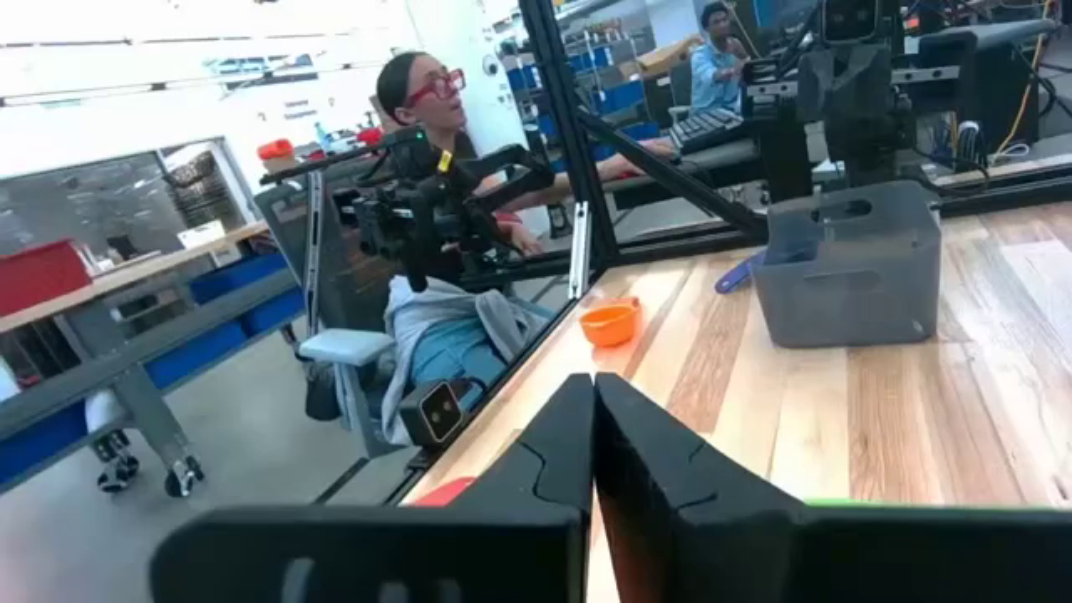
Q1. Suppose I mirror this picture across its horizontal axis. Would the dark grey basket seen at x=846, y=270 then appear on the left or right?
A1. Right

Q2. A tally swapped the sizes of the two items. Which item, the orange bowl seen at x=608, y=320 or the dark grey basket seen at x=846, y=270, did it record as the large one?
A2. The orange bowl

Q3. With a close-up lens at one fixed working distance, which of the orange bowl seen at x=608, y=320 or the dark grey basket seen at x=846, y=270 would take less scanning to image completely?
A3. The orange bowl

